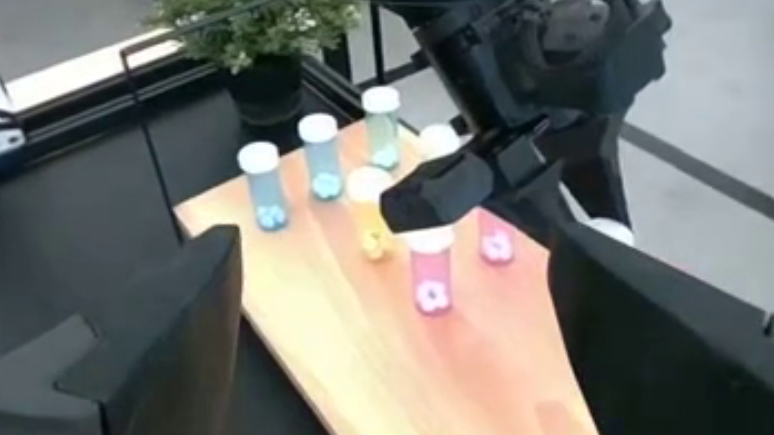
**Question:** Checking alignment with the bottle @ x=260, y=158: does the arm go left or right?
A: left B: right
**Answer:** A

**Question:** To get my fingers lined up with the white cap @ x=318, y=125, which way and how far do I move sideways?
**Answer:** 1.6 cm to the left

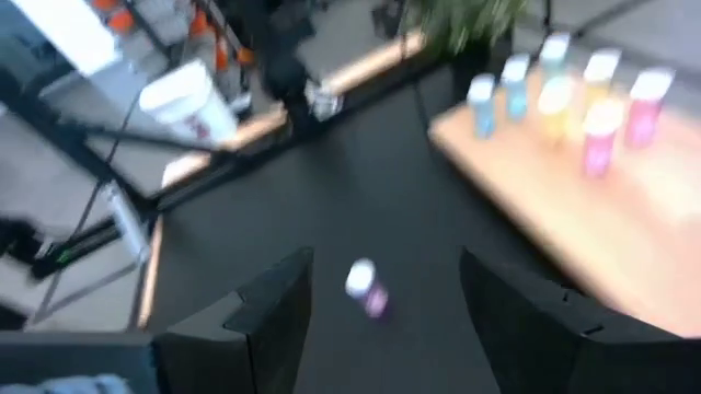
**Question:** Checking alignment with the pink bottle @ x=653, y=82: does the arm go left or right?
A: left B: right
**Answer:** B

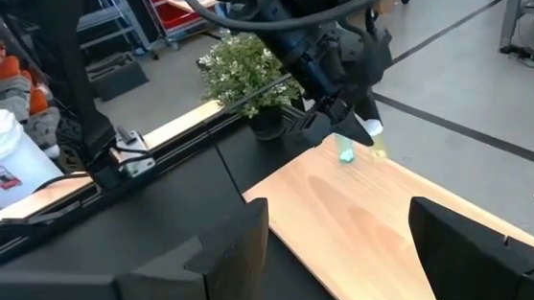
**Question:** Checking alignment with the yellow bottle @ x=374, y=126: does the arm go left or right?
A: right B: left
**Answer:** A

